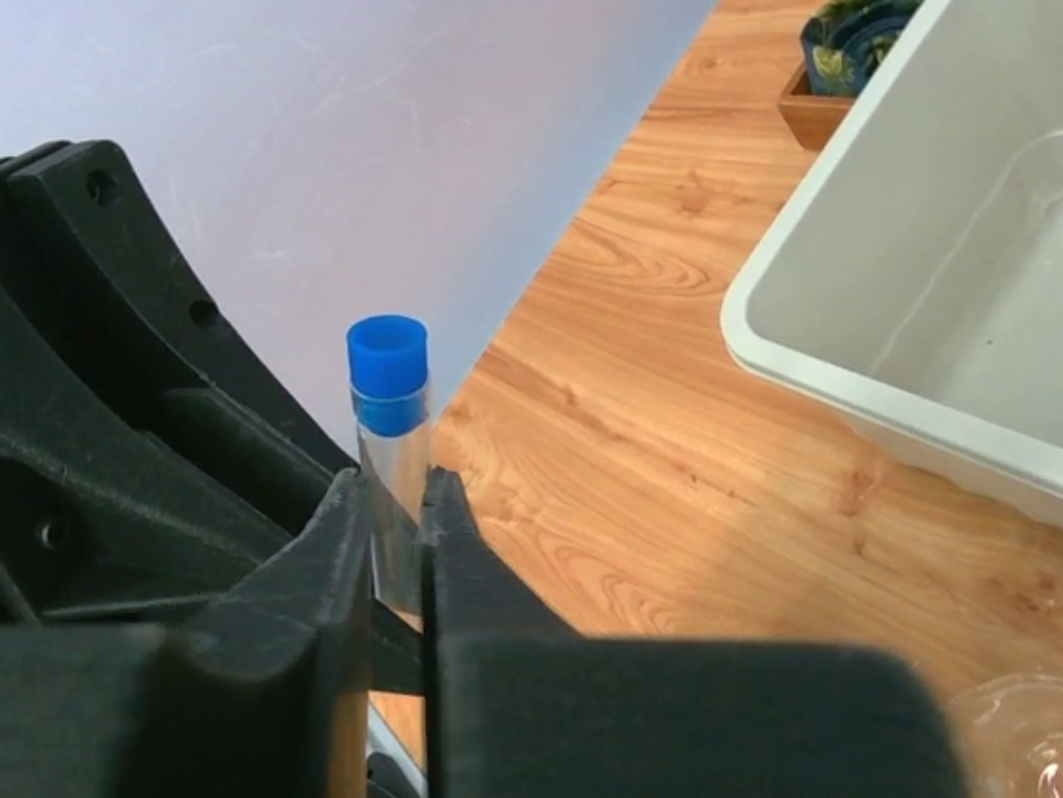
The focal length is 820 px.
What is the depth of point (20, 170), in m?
0.158
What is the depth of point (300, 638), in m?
0.076
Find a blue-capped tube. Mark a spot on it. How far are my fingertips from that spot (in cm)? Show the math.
Where the fingertips would meet: pixel (404, 496), depth: about 14.9 cm
Blue-capped tube: pixel (386, 336), depth: about 13.5 cm
Ahead = object depth - fingertip depth = 13.5 - 14.9 = -1.4 cm
Right of the fingertips: about -0.2 cm
Down from the fingertips: about -2.8 cm
Distance = sqrt(ahead^2 + right^2 + down^2) = sqrt((-1.4)^2 + (-0.2)^2 + (-2.8)^2) = 3.1 cm
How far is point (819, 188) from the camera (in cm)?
34.7
